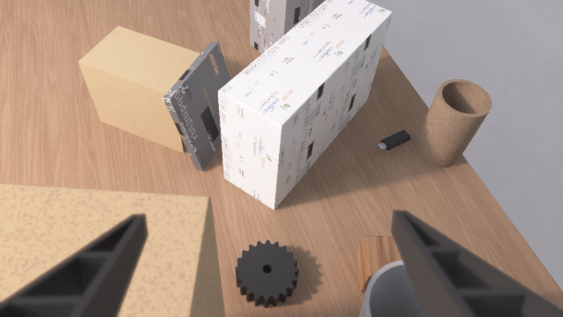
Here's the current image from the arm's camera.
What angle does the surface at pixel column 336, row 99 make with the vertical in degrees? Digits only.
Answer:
0
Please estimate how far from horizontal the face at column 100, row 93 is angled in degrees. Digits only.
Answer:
90
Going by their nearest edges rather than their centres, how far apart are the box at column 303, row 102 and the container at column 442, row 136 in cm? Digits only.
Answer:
7
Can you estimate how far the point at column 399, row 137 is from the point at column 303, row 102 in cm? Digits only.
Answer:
18
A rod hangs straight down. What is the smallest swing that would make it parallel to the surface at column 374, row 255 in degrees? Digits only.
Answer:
90
